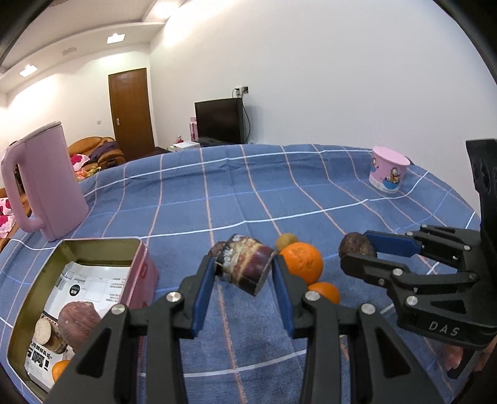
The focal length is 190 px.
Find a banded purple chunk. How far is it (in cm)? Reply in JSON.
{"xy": [244, 268], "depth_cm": 10.8}
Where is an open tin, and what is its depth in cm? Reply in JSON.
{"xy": [93, 248], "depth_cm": 17.8}
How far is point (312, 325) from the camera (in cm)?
6.4
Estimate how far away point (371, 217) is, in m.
0.260
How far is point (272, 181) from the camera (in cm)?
37.4
